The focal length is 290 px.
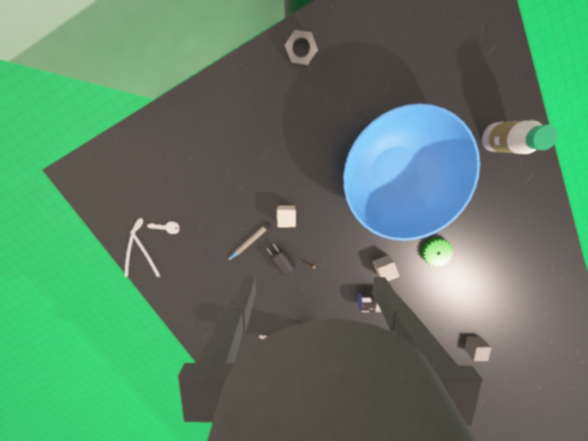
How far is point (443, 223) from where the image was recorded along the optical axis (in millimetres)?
413

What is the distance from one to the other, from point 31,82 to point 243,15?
826mm

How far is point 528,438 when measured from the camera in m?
0.629

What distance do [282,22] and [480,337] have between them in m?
0.638

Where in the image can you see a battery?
[367, 302]

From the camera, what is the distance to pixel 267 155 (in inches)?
17.45

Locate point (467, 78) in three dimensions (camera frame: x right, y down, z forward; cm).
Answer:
(25.3, -20.6, 41.6)

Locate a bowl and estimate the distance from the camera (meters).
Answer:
(412, 171), 0.450 meters

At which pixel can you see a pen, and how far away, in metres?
[251, 239], 0.474 metres

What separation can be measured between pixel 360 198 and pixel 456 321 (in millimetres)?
317

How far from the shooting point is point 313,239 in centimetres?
48.5

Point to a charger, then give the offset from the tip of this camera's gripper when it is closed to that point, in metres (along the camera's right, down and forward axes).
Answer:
(282, 260), offset (-0.030, 0.033, 0.322)

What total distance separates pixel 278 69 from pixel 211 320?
439 millimetres

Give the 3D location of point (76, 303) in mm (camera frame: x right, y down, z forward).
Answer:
(-974, 371, 1278)

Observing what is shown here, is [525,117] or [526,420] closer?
[525,117]

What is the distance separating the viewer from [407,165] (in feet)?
1.467

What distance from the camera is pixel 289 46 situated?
382 millimetres

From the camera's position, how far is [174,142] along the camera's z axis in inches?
17.14

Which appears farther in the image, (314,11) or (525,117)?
(525,117)

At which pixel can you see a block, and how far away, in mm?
(286, 216), 443 mm

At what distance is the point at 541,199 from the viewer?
0.471 metres

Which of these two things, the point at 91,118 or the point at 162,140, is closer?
the point at 162,140

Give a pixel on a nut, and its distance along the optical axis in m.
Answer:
(303, 38), 0.385 m
